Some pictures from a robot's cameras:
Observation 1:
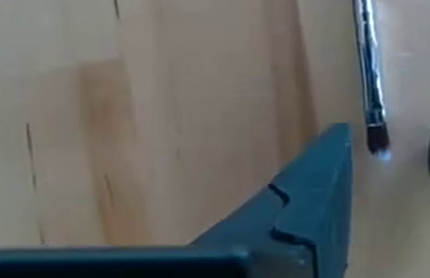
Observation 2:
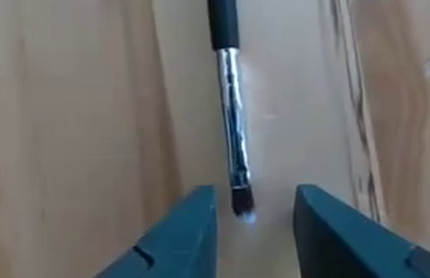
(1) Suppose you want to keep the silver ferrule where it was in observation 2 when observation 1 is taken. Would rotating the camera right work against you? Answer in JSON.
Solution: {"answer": "no"}
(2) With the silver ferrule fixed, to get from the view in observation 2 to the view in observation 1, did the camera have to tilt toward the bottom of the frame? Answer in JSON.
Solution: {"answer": "yes"}
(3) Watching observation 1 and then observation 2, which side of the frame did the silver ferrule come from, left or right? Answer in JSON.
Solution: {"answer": "right"}
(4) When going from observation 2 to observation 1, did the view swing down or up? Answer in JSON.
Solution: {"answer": "down"}
